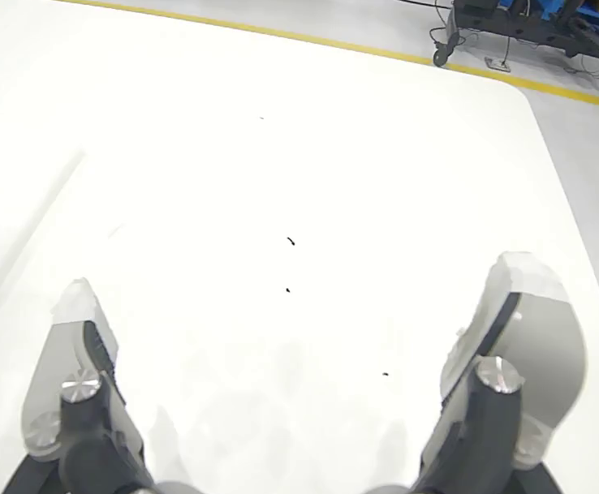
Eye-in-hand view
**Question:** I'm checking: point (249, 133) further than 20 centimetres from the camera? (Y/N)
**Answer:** Y

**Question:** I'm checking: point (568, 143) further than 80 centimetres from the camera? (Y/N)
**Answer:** Y

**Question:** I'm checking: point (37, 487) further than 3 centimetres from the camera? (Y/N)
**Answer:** Y

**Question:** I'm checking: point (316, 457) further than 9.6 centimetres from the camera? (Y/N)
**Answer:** Y

